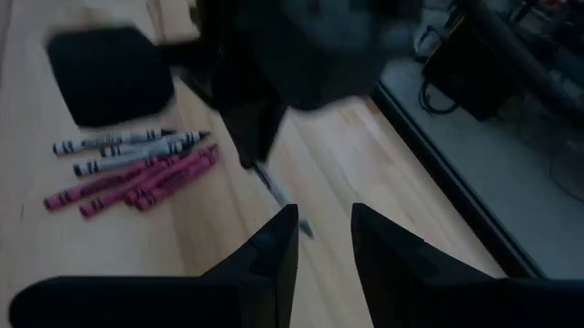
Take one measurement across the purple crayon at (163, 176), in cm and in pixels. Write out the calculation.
True span ≈ 8.8 cm
Edge pixels: (124, 201), (215, 144)
Apparent span = √((215 - 124)² + (201 - 144)²) = 107 px
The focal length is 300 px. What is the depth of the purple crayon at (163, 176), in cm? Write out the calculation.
Depth = focal length × true span / apparent span = 300 × 8.8 / 107 = 24.7 cm
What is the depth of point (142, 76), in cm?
12.2
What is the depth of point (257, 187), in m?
0.27
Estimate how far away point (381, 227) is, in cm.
8.3
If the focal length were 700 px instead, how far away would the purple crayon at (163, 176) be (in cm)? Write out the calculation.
Depth = focal length × true span / apparent span = 700 × 8.8 / 107 = 57.6 cm
